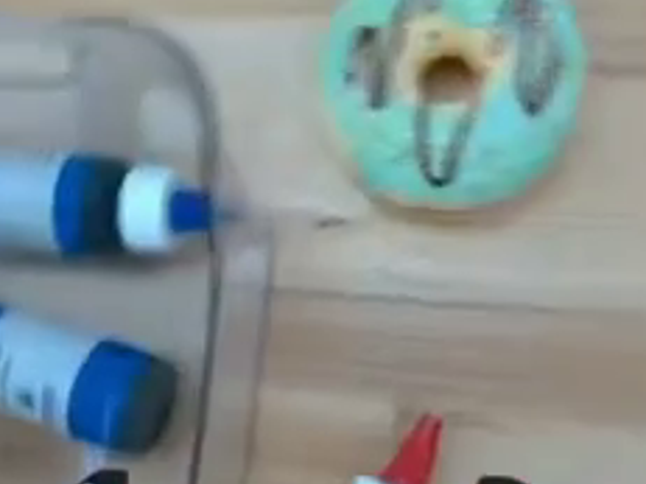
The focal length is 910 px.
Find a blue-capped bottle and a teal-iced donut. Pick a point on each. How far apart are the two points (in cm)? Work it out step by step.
Blue-capped bottle: at (9, 200), depth ≈ 30.7 cm
Teal-iced donut: at (457, 60), depth ≈ 28.1 cm
Gap across the image ≈ 15.0 cm
Depth gap = 30.7 - 28.1 = 2.6 cm
Distance = √(gap across the image² + depth gap²) = √(15.0² + 2.6²) = 15.2 cm
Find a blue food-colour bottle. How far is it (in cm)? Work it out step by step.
Position in the image: (79, 381)
Edges: (0, 408), (30, 317)
Size in the image = √((30 - 0)² + (408 - 317)²) = 96 px
True size ≈ 3.2 cm
Depth = focal length × true size / size in the image = 910 × 3.2 / 96 = 30.3 cm
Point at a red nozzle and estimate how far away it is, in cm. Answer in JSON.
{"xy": [406, 474], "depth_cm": 28.3}
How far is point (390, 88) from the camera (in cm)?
28.4
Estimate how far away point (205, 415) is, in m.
0.321
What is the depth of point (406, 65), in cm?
28.3
